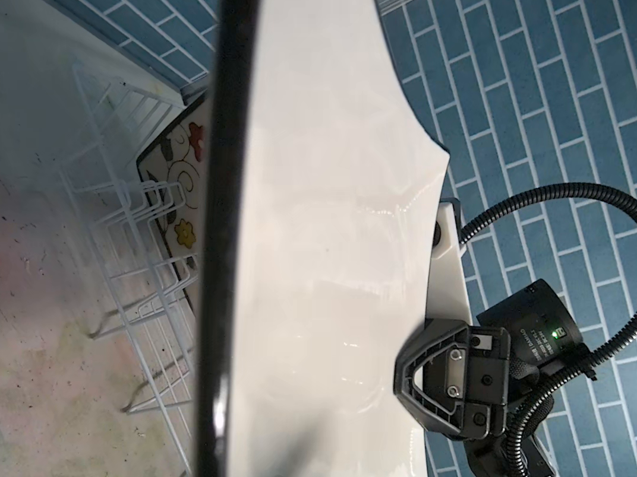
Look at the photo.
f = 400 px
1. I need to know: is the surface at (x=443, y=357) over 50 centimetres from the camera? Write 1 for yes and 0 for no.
0
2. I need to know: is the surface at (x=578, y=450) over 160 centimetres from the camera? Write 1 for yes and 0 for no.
0
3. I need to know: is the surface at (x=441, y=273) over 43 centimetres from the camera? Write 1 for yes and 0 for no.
0
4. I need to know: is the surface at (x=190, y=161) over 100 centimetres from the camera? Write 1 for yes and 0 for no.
0
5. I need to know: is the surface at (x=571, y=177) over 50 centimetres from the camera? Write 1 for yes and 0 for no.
1
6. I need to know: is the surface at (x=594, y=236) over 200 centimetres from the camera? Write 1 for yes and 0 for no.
0
